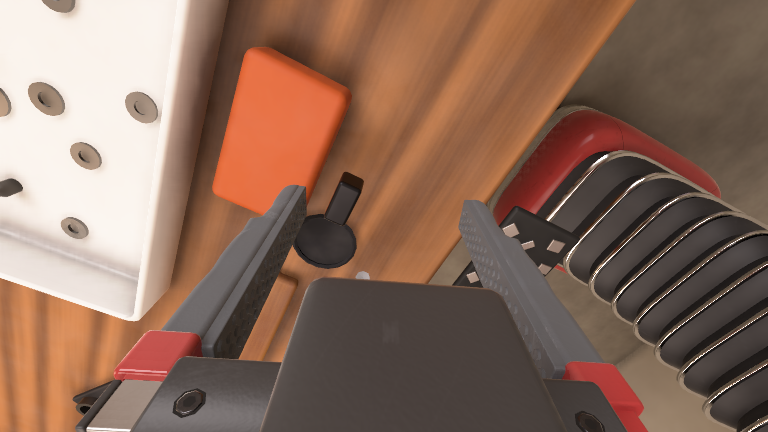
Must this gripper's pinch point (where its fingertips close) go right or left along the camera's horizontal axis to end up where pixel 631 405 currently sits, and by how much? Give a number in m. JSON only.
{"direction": "right", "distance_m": 0.053}

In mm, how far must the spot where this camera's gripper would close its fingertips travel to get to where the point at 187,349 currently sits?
113

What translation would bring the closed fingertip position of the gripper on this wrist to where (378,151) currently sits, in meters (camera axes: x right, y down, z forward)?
(-0.005, -0.054, 0.125)

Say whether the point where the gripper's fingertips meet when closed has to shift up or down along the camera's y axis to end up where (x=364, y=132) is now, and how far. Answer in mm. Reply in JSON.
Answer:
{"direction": "up", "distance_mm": 70}

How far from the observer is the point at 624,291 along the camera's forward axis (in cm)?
76.4

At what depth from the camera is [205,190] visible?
1.055ft

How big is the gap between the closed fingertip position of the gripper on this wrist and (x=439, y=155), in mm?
144

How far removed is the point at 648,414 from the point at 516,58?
5.733 ft

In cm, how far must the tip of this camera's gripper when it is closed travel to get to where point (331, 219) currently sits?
8.5

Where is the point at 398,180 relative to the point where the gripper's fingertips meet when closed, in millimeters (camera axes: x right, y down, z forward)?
(14, -29, 138)

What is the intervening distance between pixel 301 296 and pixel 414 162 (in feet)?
0.696

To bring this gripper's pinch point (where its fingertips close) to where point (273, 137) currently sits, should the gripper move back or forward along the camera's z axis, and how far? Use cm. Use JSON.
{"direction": "forward", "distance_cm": 8.3}

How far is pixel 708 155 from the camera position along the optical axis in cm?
104.1

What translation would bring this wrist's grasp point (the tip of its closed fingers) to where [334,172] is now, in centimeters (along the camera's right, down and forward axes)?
(-4.7, -3.7, 13.7)

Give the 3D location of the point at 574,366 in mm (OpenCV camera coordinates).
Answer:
(45, 36, 76)

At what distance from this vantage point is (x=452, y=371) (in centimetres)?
3.7

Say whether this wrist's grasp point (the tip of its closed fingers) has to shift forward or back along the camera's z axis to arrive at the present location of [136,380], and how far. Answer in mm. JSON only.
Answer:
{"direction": "back", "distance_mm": 105}

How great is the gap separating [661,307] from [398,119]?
0.778 metres

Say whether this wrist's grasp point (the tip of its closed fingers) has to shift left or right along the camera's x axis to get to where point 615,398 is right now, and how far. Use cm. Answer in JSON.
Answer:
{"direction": "right", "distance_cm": 5.0}

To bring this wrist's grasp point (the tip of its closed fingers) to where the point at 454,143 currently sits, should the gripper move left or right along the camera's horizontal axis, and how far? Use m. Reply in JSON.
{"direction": "right", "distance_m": 0.063}
